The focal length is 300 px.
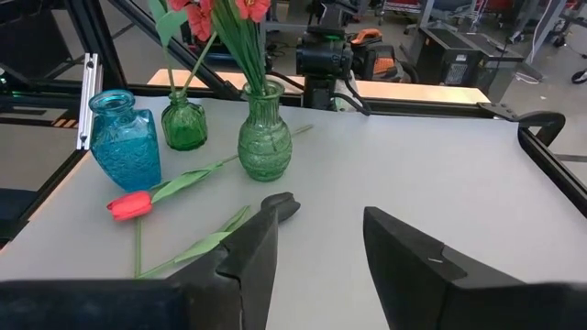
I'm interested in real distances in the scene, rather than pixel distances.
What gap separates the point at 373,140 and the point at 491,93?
195.8cm

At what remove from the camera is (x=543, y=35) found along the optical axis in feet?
9.508

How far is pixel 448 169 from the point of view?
455mm

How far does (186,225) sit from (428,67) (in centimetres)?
211.6

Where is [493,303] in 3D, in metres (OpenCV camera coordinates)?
(0.032, 0.022, 0.047)

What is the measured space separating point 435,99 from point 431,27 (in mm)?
1884

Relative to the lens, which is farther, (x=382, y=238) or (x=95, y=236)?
(x=95, y=236)

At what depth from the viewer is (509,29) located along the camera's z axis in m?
3.526

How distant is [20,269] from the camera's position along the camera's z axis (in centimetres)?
30.4

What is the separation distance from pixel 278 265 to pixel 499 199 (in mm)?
325

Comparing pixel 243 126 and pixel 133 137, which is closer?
pixel 133 137

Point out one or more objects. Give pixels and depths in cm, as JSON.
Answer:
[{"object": "green vase", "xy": [264, 138], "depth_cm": 38.3}, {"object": "tabletop", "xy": [440, 174], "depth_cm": 44.5}]

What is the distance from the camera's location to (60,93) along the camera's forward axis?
1.797ft

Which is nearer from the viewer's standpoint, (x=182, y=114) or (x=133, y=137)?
(x=133, y=137)

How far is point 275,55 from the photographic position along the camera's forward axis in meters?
2.734

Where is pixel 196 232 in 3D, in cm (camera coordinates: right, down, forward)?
(-11.6, 7.7, 34.9)

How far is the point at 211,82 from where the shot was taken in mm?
496

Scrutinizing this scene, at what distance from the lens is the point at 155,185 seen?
386 mm
